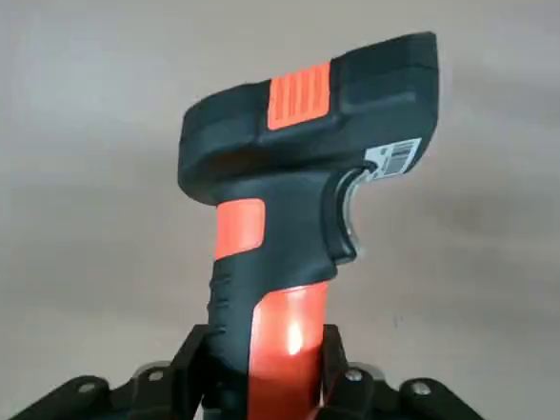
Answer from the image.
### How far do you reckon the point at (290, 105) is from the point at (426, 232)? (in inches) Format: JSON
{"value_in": 13.6}

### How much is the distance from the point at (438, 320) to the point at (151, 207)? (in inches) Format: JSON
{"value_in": 13.9}

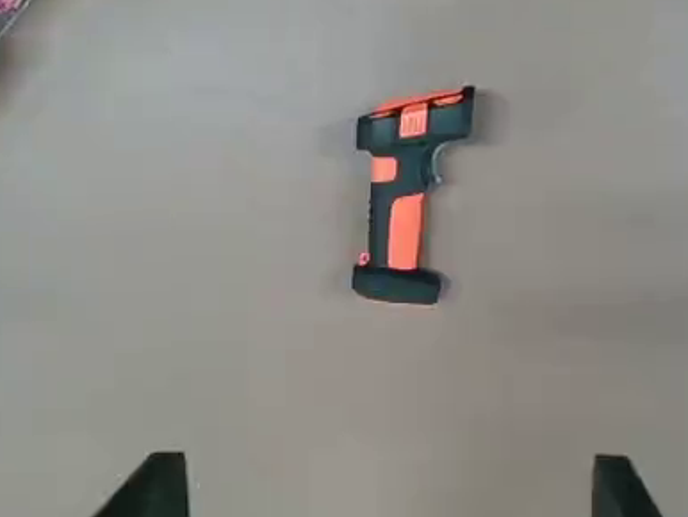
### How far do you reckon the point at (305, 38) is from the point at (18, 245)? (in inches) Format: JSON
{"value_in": 13.3}

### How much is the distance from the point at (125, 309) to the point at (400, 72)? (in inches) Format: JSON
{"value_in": 13.5}

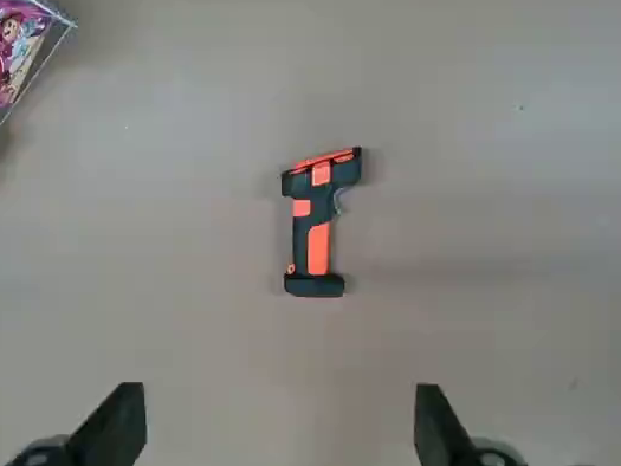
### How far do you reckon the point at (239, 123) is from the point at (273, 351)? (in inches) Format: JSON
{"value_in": 12.4}

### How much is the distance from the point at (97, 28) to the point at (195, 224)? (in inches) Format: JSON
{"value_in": 10.8}

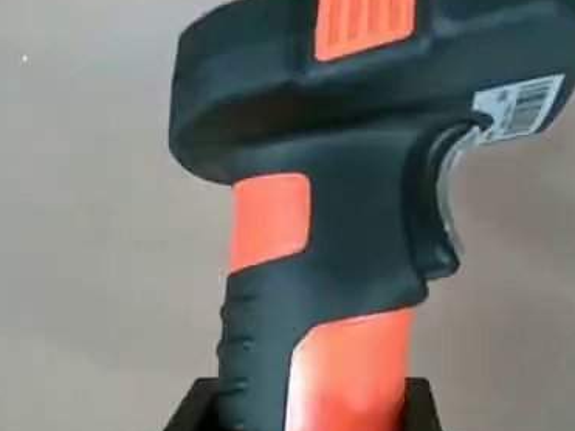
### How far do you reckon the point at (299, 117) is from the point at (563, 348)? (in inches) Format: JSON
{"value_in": 9.8}

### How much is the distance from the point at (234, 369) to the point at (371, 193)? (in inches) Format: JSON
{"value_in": 1.8}

